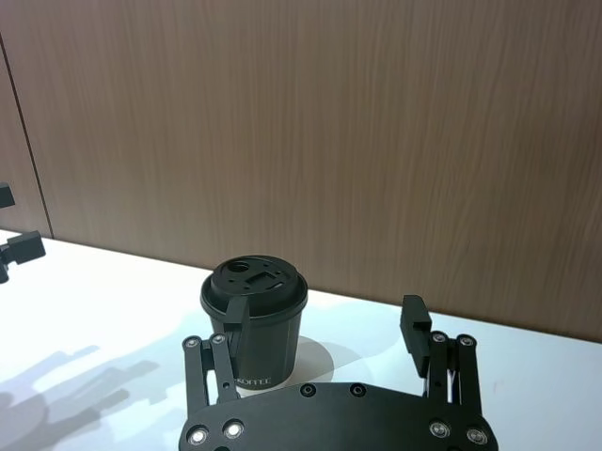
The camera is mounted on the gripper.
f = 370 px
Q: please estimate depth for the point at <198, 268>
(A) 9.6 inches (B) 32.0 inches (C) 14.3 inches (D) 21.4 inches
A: D
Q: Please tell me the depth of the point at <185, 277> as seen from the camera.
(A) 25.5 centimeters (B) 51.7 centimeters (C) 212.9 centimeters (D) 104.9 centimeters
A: B
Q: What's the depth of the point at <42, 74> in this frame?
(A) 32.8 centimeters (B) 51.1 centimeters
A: B
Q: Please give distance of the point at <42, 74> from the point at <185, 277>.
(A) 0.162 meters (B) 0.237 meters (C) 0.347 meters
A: C
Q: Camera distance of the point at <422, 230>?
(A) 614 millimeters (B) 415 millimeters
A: B
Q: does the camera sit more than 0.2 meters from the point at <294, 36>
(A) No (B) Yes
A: B
